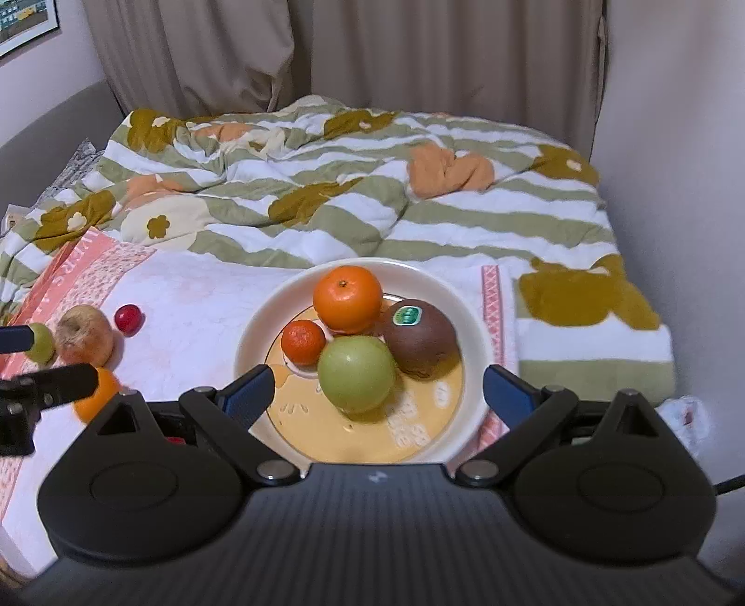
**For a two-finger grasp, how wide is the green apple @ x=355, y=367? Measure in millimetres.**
About 53 mm across.

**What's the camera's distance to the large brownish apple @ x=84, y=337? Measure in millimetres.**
It's 251 mm away.

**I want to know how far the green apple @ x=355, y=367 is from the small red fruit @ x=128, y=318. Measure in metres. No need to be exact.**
Just about 0.27 m.

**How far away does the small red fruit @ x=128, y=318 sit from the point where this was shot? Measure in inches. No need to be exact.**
Maybe 12 in.

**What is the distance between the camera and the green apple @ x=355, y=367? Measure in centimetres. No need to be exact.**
I'd say 22 cm.

